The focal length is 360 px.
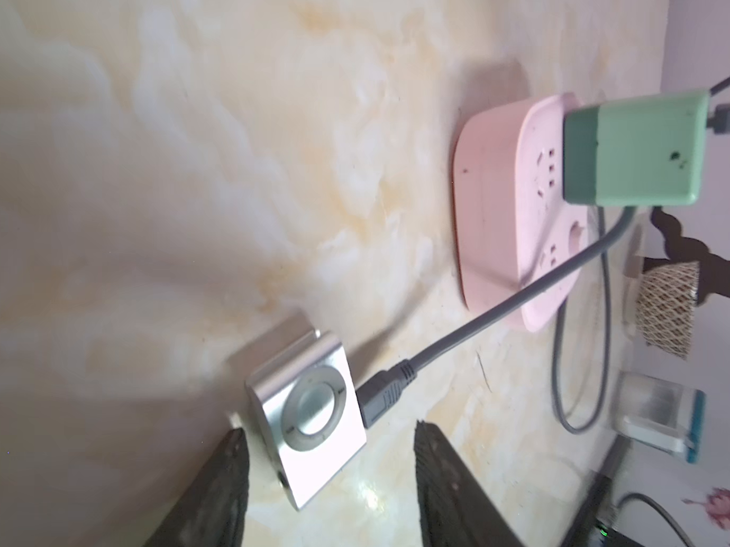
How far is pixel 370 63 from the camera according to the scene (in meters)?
0.114

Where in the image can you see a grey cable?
(496, 318)

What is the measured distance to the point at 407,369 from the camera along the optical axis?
0.136 meters

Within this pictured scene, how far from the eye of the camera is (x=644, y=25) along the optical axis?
1.395 ft

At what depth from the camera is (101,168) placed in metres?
0.063

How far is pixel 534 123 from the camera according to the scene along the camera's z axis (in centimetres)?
14.6

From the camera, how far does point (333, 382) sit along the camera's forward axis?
0.348 ft

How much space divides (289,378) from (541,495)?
32.2 centimetres

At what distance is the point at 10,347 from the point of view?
58mm

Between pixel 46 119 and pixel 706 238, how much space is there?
2.574 ft

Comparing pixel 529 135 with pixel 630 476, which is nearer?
pixel 529 135

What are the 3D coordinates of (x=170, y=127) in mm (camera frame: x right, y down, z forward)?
(-43, -30, 71)

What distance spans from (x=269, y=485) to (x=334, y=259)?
0.219 ft

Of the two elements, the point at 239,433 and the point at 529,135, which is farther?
the point at 529,135

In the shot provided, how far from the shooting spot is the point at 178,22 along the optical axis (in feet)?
0.227

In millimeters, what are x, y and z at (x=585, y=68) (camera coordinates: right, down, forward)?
(167, -148, 283)
